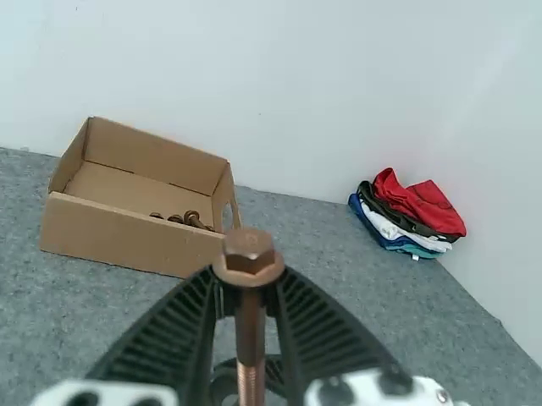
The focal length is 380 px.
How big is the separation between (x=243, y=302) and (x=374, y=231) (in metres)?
0.634

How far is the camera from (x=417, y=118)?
0.719 meters

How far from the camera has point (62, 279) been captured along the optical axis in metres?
0.348

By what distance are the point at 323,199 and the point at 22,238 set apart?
0.519m

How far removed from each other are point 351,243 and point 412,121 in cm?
26.2

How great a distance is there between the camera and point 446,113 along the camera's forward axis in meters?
0.742

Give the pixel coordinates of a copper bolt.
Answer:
(249,321)

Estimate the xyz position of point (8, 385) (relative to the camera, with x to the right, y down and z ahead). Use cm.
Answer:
(-18.0, 12.5, 26.0)

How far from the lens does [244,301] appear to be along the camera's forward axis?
11.0cm

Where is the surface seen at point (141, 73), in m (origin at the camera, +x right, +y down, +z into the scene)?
(-0.158, -0.161, 0.475)

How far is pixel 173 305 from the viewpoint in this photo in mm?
101

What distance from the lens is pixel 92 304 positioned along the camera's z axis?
0.342m

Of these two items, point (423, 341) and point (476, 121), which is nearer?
point (423, 341)

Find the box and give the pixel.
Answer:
[127, 236]

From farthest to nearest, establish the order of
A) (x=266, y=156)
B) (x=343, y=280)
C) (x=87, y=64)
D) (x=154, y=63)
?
(x=266, y=156), (x=343, y=280), (x=154, y=63), (x=87, y=64)

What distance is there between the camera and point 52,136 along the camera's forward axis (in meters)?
0.478

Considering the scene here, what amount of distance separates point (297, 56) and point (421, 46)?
0.224 meters

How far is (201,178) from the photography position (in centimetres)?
55.2

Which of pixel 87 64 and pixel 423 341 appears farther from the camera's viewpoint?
pixel 423 341
